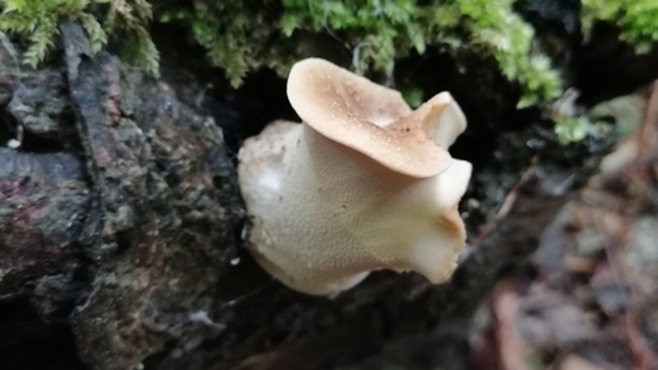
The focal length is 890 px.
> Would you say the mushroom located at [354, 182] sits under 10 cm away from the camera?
no
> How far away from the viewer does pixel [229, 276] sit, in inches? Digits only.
8.9
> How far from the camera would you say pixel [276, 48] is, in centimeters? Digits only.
22.2
